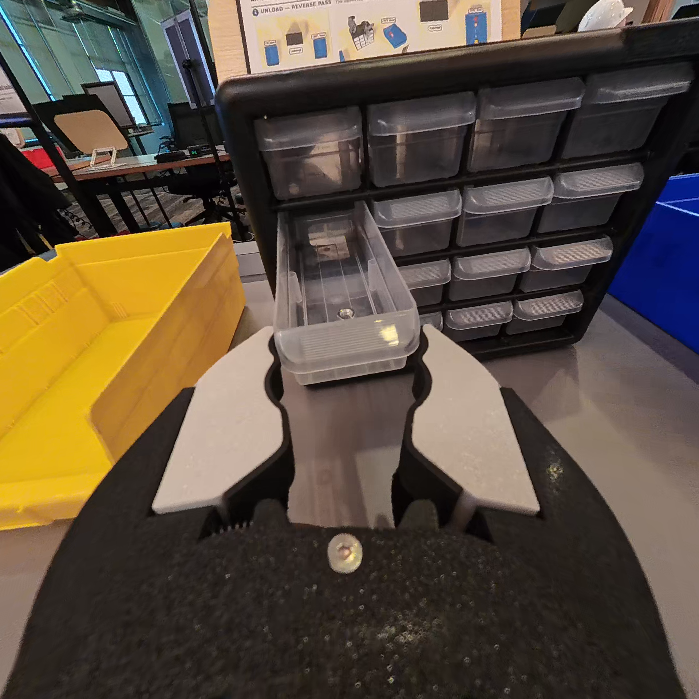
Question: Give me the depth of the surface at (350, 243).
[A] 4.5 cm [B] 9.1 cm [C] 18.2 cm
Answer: [C]

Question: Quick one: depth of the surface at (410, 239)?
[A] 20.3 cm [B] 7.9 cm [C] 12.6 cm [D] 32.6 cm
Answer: [A]

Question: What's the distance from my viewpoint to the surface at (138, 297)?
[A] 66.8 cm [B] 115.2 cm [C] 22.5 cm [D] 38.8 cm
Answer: [D]

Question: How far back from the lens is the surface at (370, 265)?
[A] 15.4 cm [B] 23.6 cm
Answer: [A]

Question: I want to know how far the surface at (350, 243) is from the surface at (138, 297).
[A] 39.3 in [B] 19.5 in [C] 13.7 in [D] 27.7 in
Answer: [C]

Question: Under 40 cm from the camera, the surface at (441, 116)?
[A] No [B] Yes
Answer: [B]

